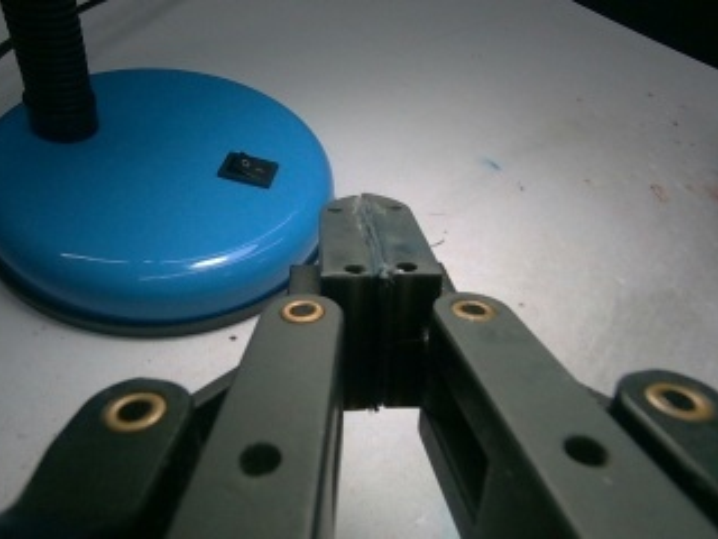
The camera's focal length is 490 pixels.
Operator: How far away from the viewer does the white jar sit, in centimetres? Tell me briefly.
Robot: I can't find the white jar in this picture.
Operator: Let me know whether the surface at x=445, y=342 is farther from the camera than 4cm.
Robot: yes
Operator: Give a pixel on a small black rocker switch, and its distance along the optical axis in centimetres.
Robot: x=247, y=169, 19.3cm
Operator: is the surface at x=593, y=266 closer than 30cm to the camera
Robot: yes
